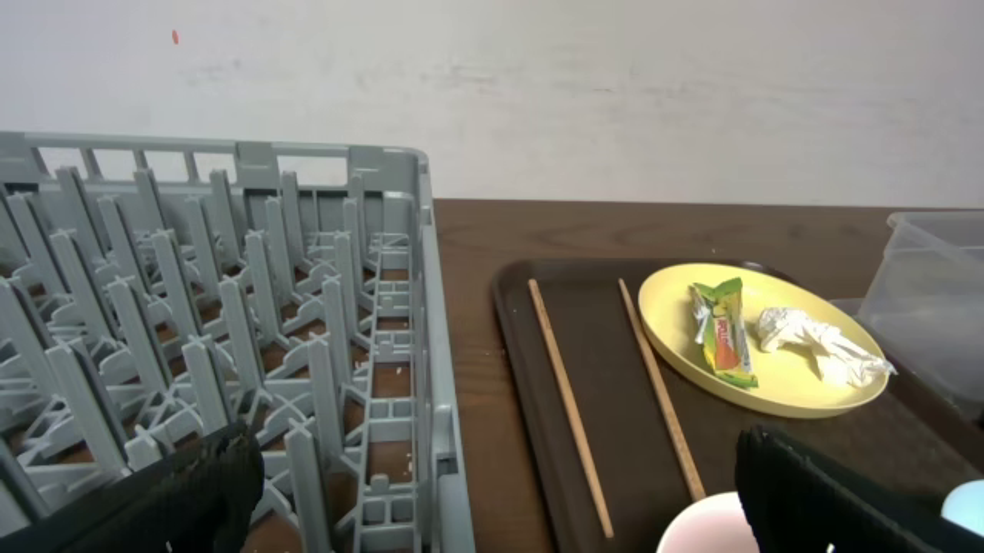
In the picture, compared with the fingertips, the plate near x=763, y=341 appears higher.
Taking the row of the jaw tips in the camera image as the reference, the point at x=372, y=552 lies below it.
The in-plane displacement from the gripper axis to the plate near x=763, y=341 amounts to 212 millimeters right and 147 millimeters down.
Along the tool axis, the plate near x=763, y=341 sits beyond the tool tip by 260 millimeters.
